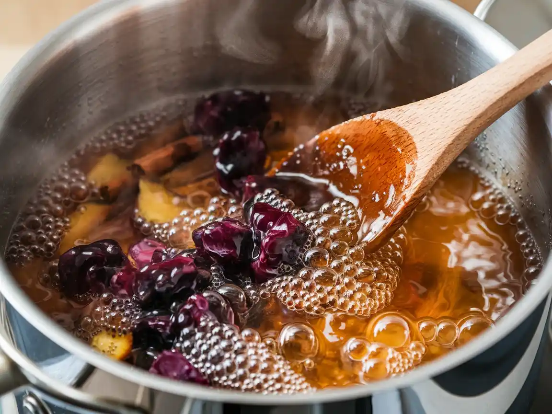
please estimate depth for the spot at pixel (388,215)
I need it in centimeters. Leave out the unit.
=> 35.6
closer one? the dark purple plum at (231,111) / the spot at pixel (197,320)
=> spot at pixel (197,320)
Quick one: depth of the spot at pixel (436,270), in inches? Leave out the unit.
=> 14.2
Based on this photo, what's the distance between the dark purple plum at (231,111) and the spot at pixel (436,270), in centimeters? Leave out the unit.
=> 11.4
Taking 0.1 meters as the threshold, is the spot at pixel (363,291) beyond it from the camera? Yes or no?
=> yes
